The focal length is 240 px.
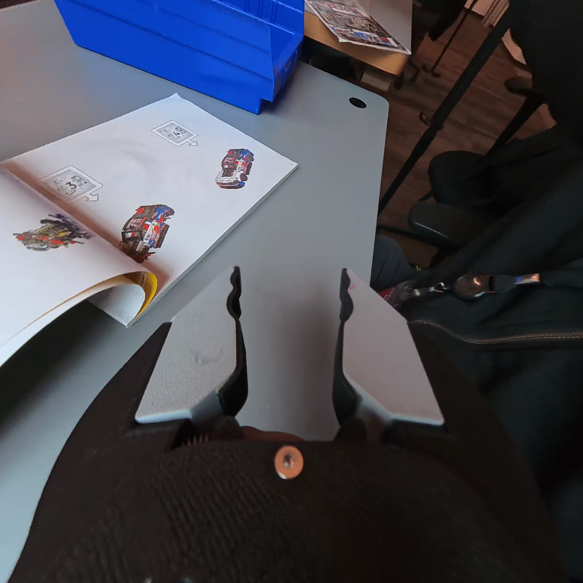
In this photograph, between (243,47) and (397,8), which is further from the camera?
(397,8)

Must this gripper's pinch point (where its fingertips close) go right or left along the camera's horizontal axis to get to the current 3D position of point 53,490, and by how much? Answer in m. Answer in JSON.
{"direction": "left", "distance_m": 0.047}

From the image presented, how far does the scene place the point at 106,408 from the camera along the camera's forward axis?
0.207ft

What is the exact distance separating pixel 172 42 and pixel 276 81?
13.5 centimetres

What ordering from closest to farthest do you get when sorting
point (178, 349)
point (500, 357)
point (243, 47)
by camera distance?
point (178, 349) → point (500, 357) → point (243, 47)

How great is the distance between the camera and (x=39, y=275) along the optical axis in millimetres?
128

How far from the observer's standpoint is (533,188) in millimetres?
736

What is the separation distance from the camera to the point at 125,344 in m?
0.178

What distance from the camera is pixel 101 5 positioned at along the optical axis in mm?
294

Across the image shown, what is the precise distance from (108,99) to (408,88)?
3.169 meters

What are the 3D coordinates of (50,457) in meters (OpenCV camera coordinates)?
(-0.139, 0.096, 0.141)

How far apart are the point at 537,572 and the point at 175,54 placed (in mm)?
490

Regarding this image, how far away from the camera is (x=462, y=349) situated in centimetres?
22.5

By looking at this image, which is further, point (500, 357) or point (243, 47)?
point (243, 47)

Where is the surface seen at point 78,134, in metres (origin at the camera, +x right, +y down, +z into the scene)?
(-0.224, -0.166, 0.258)

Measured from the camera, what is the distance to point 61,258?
0.137 metres

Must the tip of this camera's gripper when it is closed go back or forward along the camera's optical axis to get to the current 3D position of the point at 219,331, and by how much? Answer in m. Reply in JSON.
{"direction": "back", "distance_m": 0.065}

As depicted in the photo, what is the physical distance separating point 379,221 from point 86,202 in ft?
4.475

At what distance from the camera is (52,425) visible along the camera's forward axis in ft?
0.483

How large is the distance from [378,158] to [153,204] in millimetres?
334

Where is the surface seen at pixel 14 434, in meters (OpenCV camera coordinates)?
(-0.161, 0.083, 0.142)

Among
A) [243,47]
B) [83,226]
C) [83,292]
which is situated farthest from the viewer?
[243,47]

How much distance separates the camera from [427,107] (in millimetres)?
2355

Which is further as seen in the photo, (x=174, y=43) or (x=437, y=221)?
(x=437, y=221)

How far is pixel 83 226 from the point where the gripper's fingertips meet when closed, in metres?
0.147

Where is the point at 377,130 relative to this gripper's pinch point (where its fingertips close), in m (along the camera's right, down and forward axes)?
(0.153, -0.268, 0.279)

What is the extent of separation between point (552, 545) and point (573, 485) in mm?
39
